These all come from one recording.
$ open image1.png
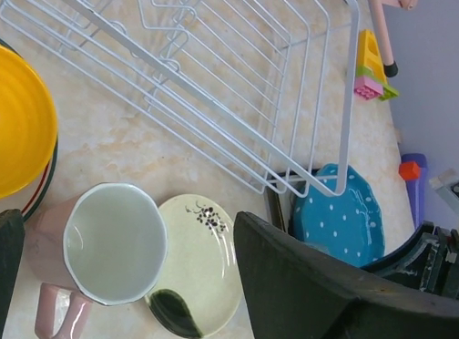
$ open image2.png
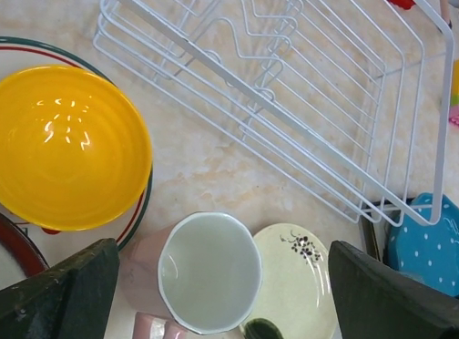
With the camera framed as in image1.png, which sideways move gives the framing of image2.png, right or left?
Left

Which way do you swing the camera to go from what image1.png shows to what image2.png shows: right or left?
Left

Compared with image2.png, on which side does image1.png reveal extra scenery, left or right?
Right

